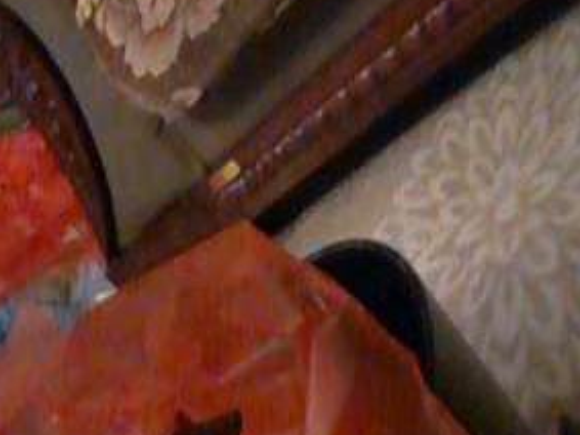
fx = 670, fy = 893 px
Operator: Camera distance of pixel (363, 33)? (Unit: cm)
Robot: 84.8
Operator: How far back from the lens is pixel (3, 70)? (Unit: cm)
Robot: 97.4
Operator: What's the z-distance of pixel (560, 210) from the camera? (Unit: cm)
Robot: 66.4
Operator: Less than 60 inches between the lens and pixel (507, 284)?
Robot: Yes.
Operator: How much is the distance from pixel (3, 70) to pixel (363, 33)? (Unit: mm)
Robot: 510
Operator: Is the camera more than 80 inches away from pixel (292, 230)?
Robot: No.
